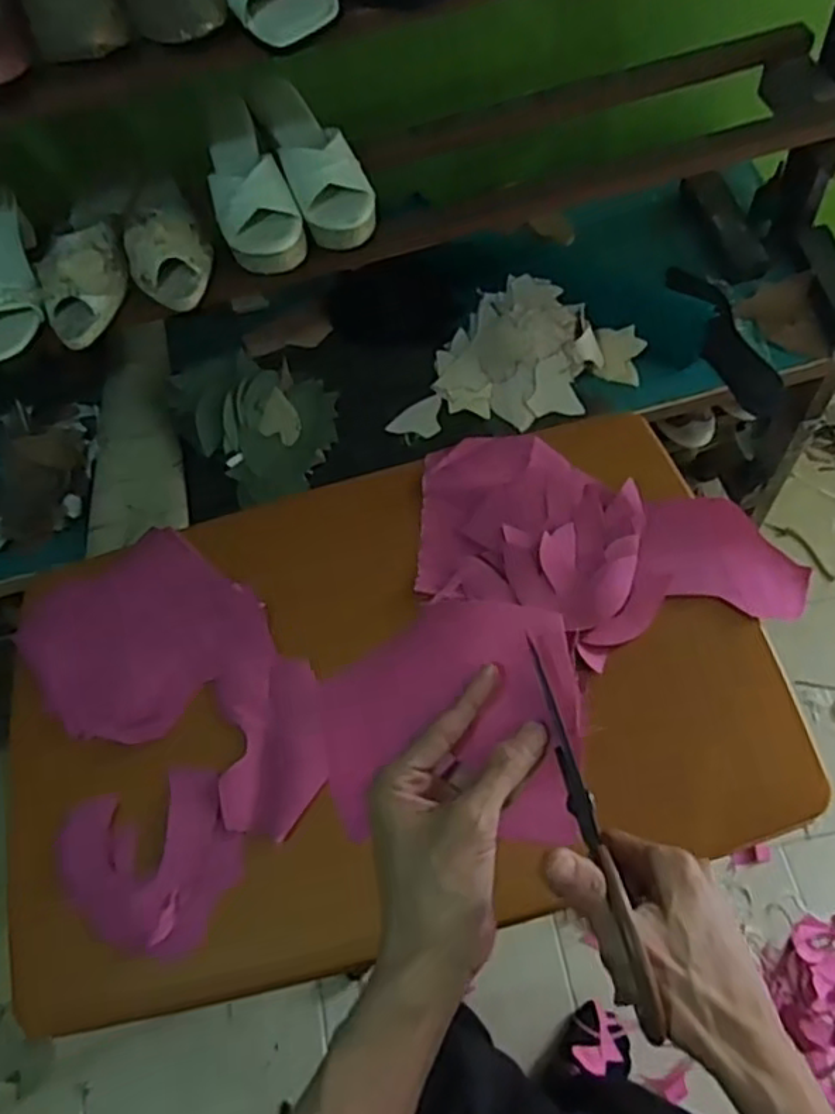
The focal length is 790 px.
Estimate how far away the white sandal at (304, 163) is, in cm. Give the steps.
Opposite edges: (275, 75), (358, 248)
Actual span ≈ 20.9 cm
Apparent span = √((358 - 275)² + (248 - 75)²) = 192 px
Distance from the camera = focal length × actual span / apparent span = 790 × 20.9 / 192 = 86.0 cm
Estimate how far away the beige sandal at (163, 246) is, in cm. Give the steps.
Opposite edges: (135, 197), (198, 305)
Actual span ≈ 13.7 cm
Apparent span = √((198 - 135)² + (305 - 197)²) = 125 px
Distance from the camera = focal length × actual span / apparent span = 790 × 13.7 / 125 = 86.6 cm
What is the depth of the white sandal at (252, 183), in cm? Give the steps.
Opposite edges: (211, 96), (290, 271)
Actual span ≈ 20.9 cm
Apparent span = √((290 - 211)² + (271 - 96)²) = 192 px
Distance from the camera = focal length × actual span / apparent span = 790 × 20.9 / 192 = 86.0 cm
